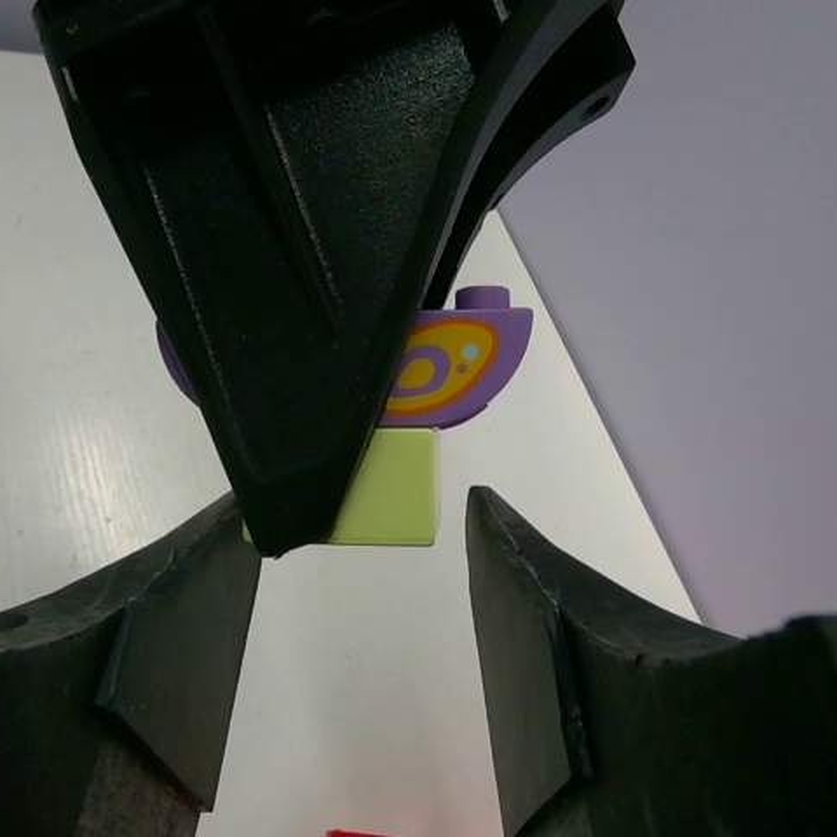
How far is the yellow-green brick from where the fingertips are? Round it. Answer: Close to 4cm.
